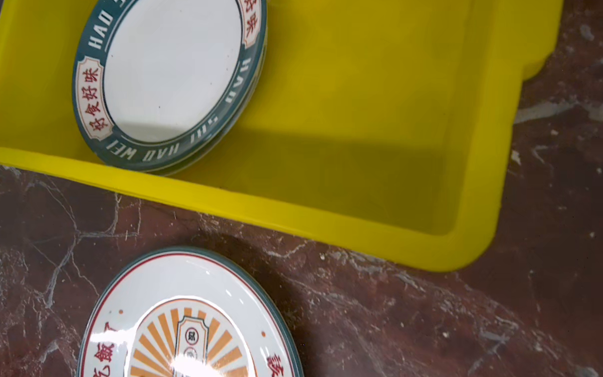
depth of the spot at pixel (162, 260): 10.0 in
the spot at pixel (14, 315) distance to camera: 12.2 in
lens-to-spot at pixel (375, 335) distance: 9.0 in
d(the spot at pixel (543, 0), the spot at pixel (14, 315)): 18.8 in
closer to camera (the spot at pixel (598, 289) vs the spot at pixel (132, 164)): The spot at pixel (598, 289)
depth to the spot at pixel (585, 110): 9.1 in
